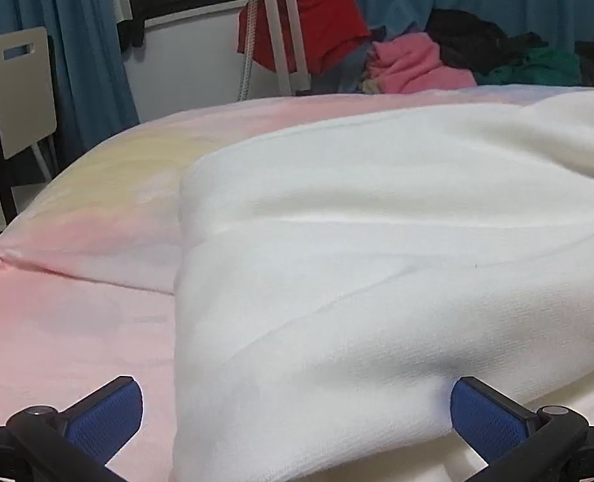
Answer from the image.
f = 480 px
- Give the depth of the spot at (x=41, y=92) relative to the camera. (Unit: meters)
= 1.359
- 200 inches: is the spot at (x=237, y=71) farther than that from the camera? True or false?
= false
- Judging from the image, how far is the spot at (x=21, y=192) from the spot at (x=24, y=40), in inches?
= 21.9
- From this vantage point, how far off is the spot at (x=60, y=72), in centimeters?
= 173.7
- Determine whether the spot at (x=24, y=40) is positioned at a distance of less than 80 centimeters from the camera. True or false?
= false
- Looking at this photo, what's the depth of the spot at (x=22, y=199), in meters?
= 1.448
